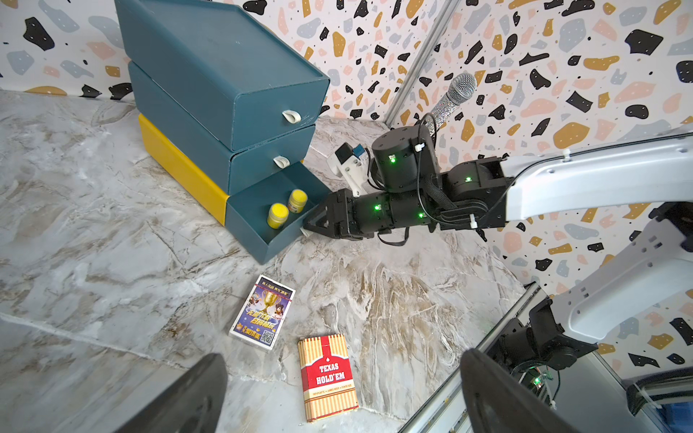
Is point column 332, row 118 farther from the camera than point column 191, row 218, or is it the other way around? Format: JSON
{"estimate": "point column 332, row 118"}
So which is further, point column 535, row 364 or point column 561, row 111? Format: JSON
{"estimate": "point column 561, row 111"}
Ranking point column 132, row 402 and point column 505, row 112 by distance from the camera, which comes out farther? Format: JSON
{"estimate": "point column 505, row 112"}
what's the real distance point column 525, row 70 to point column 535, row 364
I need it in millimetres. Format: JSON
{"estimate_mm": 670}
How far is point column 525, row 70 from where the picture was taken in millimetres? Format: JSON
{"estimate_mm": 646}
